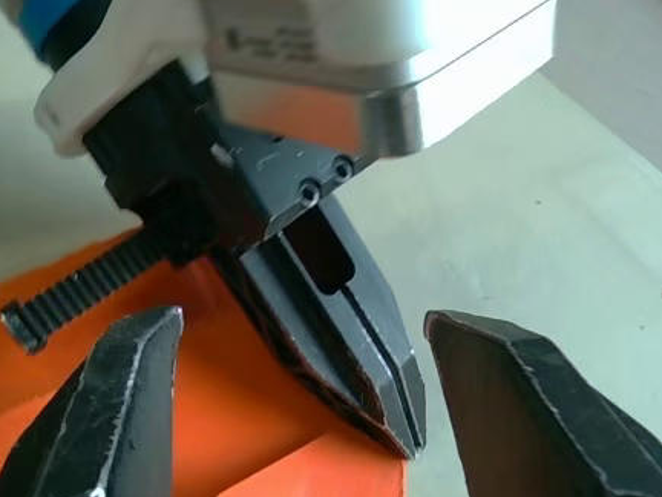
Compute the depth of pixel (492, 330) in camera coordinates. (Unit: millimeters) -> 87 mm
Q: distance between pixel (492, 330) and pixel (299, 324) in millimeters? -> 60 mm
I'd like the distance from the camera to pixel (635, 120). (Unit: millimeters) -> 272 mm
